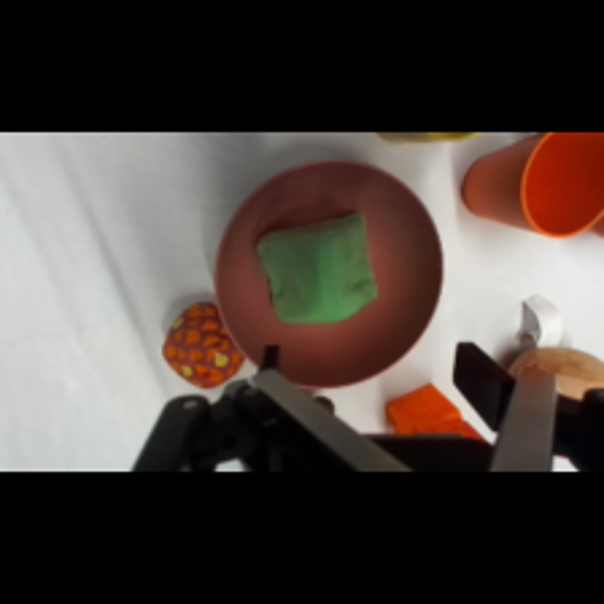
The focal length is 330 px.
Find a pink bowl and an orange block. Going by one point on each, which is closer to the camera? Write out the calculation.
Pink bowl: pixel (405, 249), depth ≈ 27.4 cm
Orange block: pixel (427, 411), depth ≈ 32.6 cm
Compare the depths: 27.4 < 32.6
Closer: pink bowl
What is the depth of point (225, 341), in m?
0.257
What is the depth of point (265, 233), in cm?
27.0
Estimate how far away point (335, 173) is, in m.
0.234
